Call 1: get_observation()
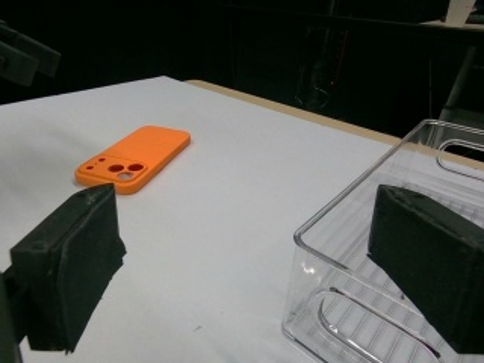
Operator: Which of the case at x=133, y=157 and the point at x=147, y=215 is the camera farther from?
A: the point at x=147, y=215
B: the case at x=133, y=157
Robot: B: the case at x=133, y=157
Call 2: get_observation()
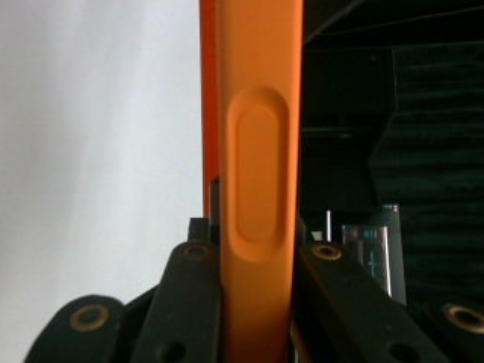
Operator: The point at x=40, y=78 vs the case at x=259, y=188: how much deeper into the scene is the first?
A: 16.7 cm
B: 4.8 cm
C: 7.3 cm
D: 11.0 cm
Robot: D: 11.0 cm
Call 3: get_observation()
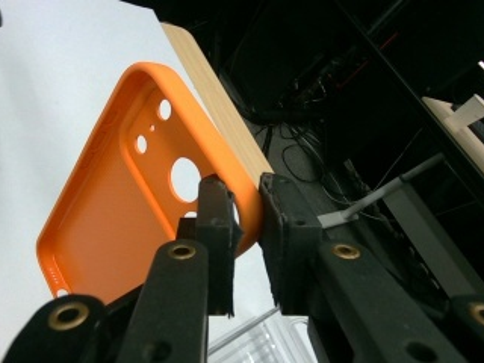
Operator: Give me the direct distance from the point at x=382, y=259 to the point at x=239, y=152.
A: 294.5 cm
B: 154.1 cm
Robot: B: 154.1 cm
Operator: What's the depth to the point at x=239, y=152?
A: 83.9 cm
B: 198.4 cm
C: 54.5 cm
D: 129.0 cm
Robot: C: 54.5 cm
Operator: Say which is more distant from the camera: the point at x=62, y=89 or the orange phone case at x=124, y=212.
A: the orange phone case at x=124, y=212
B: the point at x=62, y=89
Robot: B: the point at x=62, y=89
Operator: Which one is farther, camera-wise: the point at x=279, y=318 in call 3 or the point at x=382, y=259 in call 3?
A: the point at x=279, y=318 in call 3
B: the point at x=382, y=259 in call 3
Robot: B: the point at x=382, y=259 in call 3
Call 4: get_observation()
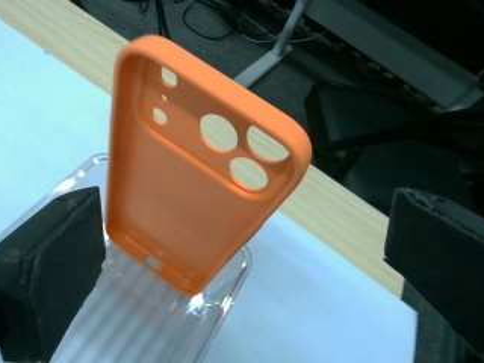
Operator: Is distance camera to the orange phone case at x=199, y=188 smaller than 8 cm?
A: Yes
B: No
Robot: B: No
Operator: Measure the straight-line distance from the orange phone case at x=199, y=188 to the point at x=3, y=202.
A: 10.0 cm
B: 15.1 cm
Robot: B: 15.1 cm
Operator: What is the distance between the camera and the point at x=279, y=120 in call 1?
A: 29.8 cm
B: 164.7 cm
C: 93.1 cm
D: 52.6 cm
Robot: D: 52.6 cm
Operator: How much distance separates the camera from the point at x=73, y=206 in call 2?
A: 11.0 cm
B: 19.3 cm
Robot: B: 19.3 cm
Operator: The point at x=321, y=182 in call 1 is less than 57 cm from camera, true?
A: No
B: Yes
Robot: B: Yes
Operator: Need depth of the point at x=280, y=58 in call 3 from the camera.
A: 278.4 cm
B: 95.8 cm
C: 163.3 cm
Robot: C: 163.3 cm
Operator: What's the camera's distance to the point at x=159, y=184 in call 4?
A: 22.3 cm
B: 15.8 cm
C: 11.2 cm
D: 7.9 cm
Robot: B: 15.8 cm
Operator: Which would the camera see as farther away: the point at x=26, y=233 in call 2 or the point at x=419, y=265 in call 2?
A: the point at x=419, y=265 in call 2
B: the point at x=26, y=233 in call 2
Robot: A: the point at x=419, y=265 in call 2
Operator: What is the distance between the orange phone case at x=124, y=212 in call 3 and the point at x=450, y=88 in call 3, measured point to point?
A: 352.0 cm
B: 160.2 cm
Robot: B: 160.2 cm
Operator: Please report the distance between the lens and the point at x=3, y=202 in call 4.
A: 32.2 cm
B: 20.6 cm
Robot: B: 20.6 cm
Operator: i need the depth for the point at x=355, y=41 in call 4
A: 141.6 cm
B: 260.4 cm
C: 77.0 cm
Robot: A: 141.6 cm
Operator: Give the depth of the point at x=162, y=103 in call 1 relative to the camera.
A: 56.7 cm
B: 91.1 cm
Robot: A: 56.7 cm
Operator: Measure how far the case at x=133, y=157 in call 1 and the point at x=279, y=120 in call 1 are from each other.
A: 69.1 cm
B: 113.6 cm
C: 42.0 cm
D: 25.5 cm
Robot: D: 25.5 cm
